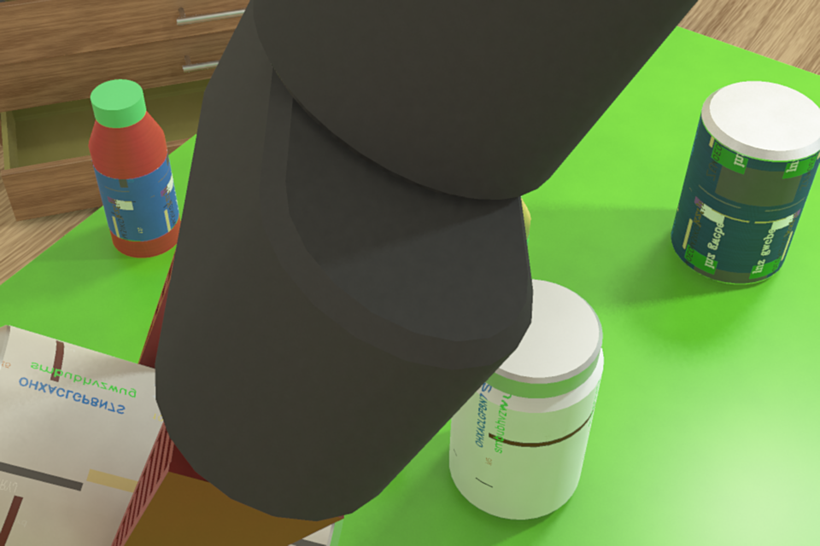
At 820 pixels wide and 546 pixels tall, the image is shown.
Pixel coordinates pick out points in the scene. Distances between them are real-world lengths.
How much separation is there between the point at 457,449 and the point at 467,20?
1.362 feet

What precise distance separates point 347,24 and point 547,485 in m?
0.41

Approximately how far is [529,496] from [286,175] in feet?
1.33

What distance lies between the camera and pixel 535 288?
21.28 inches

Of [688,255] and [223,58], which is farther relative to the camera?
[688,255]

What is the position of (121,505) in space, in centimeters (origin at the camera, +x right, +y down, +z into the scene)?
(-7.7, 6.2, 29.8)

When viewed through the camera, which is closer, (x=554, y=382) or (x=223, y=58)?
(x=223, y=58)

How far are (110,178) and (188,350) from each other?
19.38 inches

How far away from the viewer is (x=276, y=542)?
0.813 ft

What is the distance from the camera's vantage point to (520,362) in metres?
0.51

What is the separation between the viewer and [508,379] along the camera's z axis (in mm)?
504

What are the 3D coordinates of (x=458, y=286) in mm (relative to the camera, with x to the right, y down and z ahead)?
(8, 2, 192)

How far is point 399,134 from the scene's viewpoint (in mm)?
193

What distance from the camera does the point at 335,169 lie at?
0.643 feet

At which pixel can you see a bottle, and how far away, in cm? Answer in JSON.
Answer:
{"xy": [132, 171], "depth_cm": 66.7}

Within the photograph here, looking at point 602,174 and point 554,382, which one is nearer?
point 554,382

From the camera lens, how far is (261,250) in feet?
0.60

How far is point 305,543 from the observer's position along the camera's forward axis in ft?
1.04
